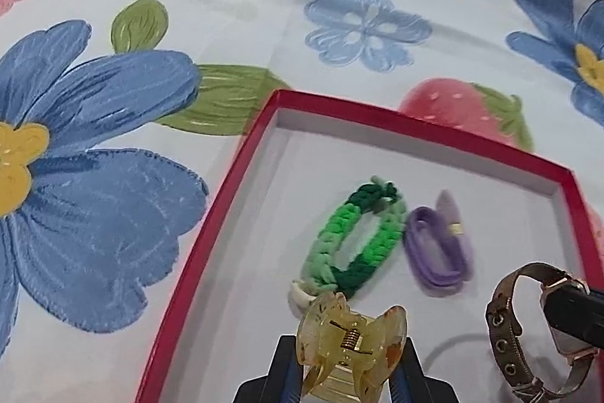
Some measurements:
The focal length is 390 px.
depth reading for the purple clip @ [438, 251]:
20.2 centimetres
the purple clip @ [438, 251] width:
3.3 centimetres
